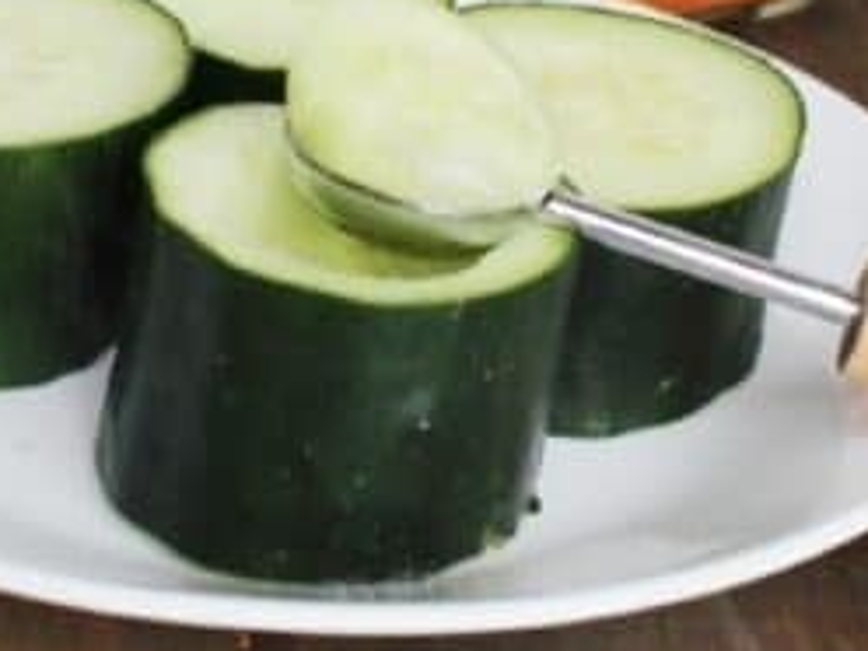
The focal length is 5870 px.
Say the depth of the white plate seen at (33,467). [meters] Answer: 0.673m
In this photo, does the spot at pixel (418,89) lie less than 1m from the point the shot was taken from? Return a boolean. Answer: True
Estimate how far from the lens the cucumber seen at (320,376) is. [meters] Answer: 0.645m
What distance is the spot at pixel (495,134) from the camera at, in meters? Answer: 0.655m
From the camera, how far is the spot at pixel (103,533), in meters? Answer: 0.661m
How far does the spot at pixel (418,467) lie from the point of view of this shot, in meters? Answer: 0.650m
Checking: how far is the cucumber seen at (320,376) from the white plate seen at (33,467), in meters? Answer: 0.045m
